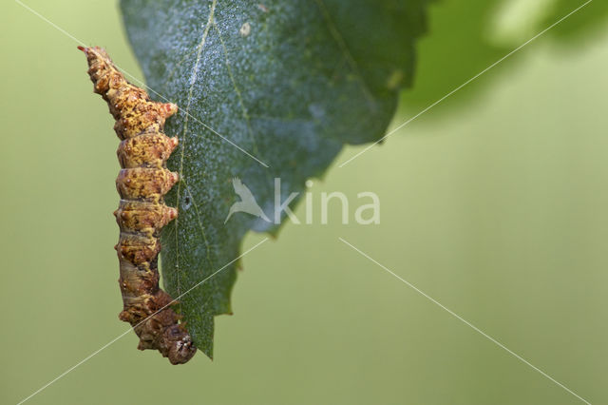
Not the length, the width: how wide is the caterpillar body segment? Around 0.6 centimeters.
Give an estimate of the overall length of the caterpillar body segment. Around 3.0 centimeters.
